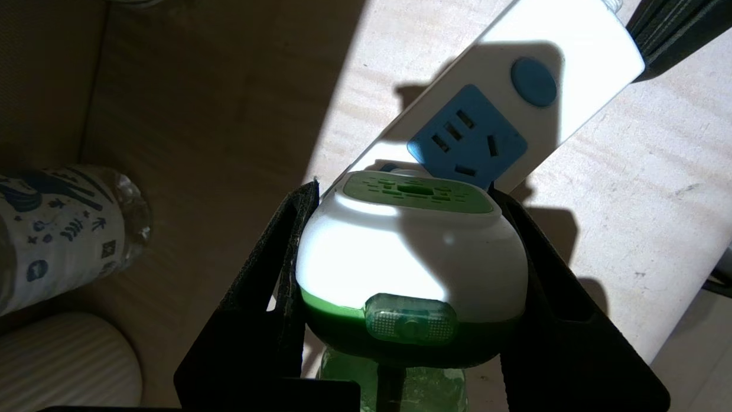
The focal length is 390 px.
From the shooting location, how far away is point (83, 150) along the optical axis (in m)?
0.247

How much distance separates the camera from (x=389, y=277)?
75mm

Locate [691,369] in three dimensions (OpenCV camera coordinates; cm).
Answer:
(78.2, 39.3, 90.0)

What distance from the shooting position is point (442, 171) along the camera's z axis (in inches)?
5.12

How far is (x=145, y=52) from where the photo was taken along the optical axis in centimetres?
22.7

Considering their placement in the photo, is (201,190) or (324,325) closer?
(324,325)

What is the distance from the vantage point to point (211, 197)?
0.230 meters

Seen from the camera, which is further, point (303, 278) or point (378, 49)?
point (378, 49)

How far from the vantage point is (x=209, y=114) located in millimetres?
223

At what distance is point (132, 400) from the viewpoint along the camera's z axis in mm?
250

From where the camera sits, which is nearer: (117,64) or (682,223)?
(682,223)

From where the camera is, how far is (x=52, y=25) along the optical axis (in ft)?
0.683

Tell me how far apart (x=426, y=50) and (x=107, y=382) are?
0.892 ft

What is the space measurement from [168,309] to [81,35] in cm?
17.3

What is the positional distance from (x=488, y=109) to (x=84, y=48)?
0.238 m

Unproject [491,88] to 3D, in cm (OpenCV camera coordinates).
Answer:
(4.2, -3.9, 12.8)

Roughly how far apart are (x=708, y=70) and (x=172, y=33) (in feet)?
0.880

